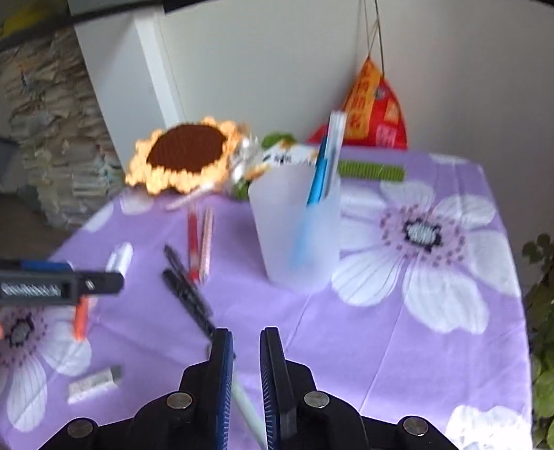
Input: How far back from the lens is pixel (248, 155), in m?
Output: 0.42 m
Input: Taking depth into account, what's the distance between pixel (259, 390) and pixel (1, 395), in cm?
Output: 27 cm
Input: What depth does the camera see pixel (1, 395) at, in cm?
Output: 21 cm
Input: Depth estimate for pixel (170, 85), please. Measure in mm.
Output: 775 mm
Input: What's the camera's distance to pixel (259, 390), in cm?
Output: 22 cm
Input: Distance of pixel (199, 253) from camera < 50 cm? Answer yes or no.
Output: yes
